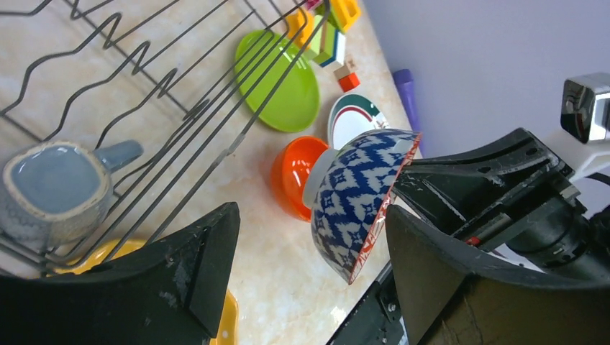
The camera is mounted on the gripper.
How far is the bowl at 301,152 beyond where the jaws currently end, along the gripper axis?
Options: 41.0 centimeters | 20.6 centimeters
20.6 centimeters
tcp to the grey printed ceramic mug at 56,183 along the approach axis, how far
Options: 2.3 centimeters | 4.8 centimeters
2.3 centimeters
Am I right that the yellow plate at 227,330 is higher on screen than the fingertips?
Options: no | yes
no
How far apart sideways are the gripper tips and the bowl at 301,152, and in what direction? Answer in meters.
Left by 0.012 meters
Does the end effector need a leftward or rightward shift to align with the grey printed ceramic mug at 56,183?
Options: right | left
left
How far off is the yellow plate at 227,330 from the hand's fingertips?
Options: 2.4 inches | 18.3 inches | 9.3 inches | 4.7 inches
9.3 inches
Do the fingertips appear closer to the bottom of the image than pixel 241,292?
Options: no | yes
no
